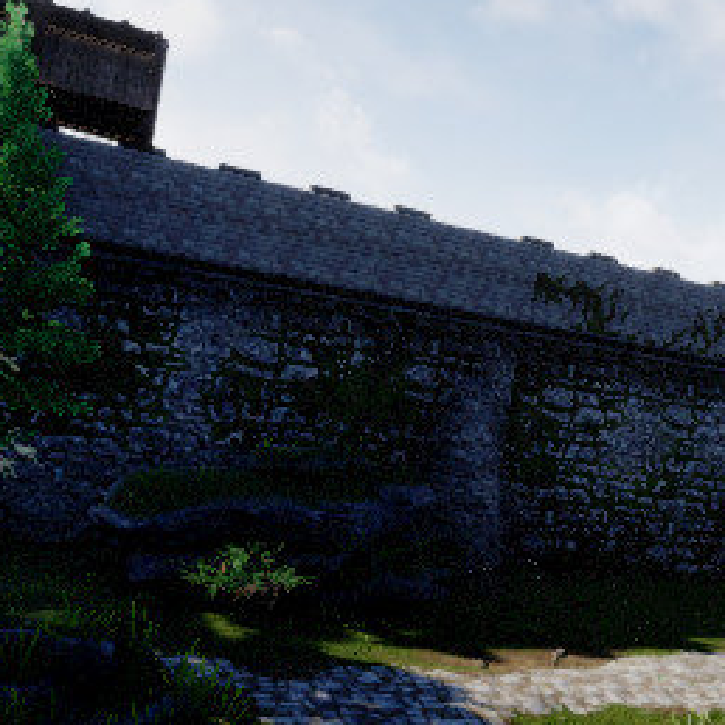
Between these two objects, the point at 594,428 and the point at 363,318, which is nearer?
the point at 363,318

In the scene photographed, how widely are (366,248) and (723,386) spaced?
14.3m

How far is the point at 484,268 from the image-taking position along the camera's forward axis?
2805 centimetres

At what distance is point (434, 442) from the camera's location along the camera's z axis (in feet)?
93.0

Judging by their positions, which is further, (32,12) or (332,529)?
(32,12)

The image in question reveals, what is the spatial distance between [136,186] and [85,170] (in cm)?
127

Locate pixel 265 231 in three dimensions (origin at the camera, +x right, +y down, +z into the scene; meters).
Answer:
(-2.55, -3.67, 26.15)

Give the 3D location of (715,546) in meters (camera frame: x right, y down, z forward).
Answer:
(13.08, 6.83, 31.55)

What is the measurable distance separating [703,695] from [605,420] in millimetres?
14249

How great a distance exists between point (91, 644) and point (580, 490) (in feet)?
71.2

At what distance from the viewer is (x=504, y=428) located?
95.1ft

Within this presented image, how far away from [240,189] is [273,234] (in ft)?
4.96

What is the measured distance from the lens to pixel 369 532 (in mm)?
22156

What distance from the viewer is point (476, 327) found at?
28154 mm

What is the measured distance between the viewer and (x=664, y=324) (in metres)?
30.0

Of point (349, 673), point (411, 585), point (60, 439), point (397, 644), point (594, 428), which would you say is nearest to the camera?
point (349, 673)

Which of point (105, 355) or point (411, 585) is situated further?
point (105, 355)

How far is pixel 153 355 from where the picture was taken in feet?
85.2

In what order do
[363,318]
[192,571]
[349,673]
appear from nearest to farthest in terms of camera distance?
[349,673] → [192,571] → [363,318]

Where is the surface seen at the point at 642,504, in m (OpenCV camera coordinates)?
(9.96, 5.04, 30.59)

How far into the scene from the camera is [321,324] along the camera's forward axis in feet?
88.7

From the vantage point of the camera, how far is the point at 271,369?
88.1 feet

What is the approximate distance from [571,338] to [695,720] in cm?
1565
